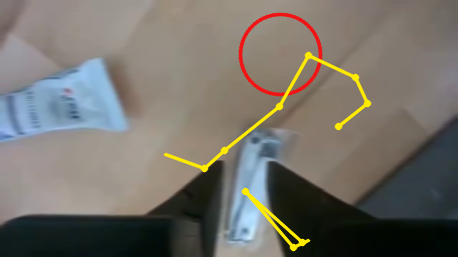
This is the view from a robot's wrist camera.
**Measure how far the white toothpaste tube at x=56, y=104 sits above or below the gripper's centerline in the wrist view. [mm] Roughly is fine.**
up 29 millimetres

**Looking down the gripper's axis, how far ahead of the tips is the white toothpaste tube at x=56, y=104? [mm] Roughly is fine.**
11 millimetres

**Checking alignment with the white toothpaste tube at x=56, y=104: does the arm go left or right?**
left

